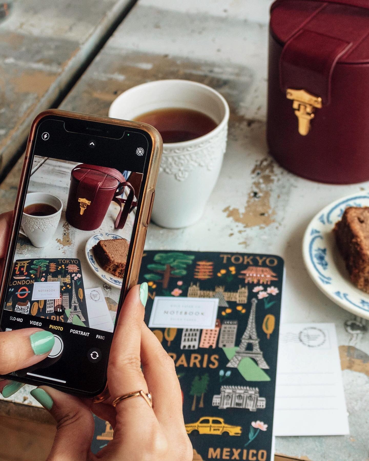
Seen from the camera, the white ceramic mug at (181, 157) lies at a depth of 50.3 centimetres.
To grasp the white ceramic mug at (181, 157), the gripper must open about 9.4 centimetres.
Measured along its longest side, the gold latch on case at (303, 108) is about 3.3 centimetres.
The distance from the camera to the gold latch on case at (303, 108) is 52.9 centimetres.
